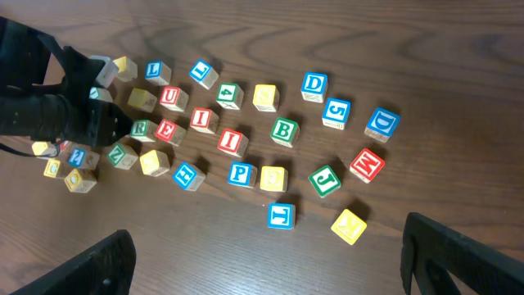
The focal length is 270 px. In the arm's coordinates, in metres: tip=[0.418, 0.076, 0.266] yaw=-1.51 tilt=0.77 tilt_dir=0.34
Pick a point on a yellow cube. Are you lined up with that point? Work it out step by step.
Yellow cube: pixel (348, 226)
Going straight down, the gripper lands at: (313, 233)
Gap right in the image ≈ 0.043 m
Gap up in the image ≈ 0.009 m
Image right, in the arm's axes = (cos(yaw), sin(yaw)) = (cos(-1.51), sin(-1.51)) = (0.061, -0.998)
Image up, in the arm's axes = (-sin(yaw), cos(yaw)) = (0.998, 0.061)
Move = gap right × image right + gap up × image up = 0.043 × (0.061, -0.998) + 0.009 × (0.998, 0.061) = (0.012, -0.042) m
Goal = tip + move = (0.418, 0.076) + (0.012, -0.042) = (0.430, 0.034) m
Distance to move = √(0.012² + (-0.042)²) = 0.044 m
Lined up (within 0.02 m)? 0.044 ≥ 0.02, so no
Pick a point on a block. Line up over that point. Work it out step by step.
Block: pixel (366, 166)
Going straight down, the gripper lands at: (313, 233)
Gap right in the image ≈ 0.069 m
Gap up in the image ≈ 0.078 m
Image right, in the arm's axes = (cos(yaw), sin(yaw)) = (cos(-1.51), sin(-1.51)) = (0.061, -0.998)
Image up, in the arm's axes = (-sin(yaw), cos(yaw)) = (0.998, 0.061)
Move = gap right × image right + gap up × image up = 0.069 × (0.061, -0.998) + 0.078 × (0.998, 0.061) = (0.082, -0.064) m
Goal = tip + move = (0.418, 0.076) + (0.082, -0.064) = (0.500, 0.012) m
Distance to move = √(0.082² + (-0.064)²) = 0.104 m
Lined up before the move (within 0.02 m)? 0.104 ≥ 0.02, so no
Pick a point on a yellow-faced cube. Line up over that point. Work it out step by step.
Yellow-faced cube: pixel (273, 175)
Going straight down, the gripper lands at: (313, 233)
Gap right in the image ≈ -0.045 m
Gap up in the image ≈ 0.073 m
Image right, in the arm's axes = (cos(yaw), sin(yaw)) = (cos(-1.51), sin(-1.51)) = (0.061, -0.998)
Image up, in the arm's axes = (-sin(yaw), cos(yaw)) = (0.998, 0.061)
Move = gap right × image right + gap up × image up = -0.045 × (0.061, -0.998) + 0.073 × (0.998, 0.061) = (0.070, 0.049) m
Goal = tip + move = (0.418, 0.076) + (0.070, 0.049) = (0.488, 0.125) m
Distance to move = √(0.070² + 0.049²) = 0.085 m
Lined up before the move (within 0.02 m)? 0.085 ≥ 0.02, so no
